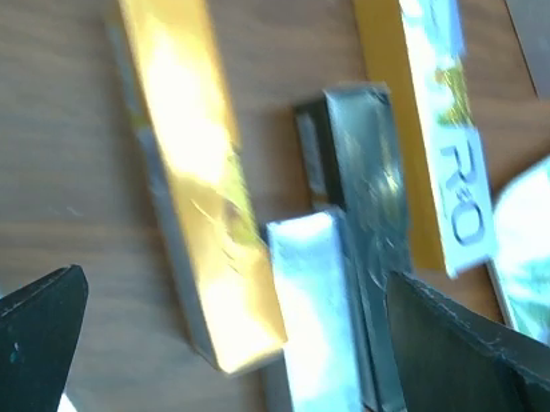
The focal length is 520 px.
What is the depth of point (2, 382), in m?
0.102
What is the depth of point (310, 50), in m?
0.321
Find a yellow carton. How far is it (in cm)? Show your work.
Position in the image: (160, 26)
Edges: (151, 181), (240, 159)
Span in the image = sqrt((240 - 151)^2 + (181 - 159)^2) = 92 px
Real span ≈ 4.5 cm
Distance from the camera = focal length * real span / span in the image = 520 * 4.5 / 92 = 25.4 cm
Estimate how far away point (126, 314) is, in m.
0.273
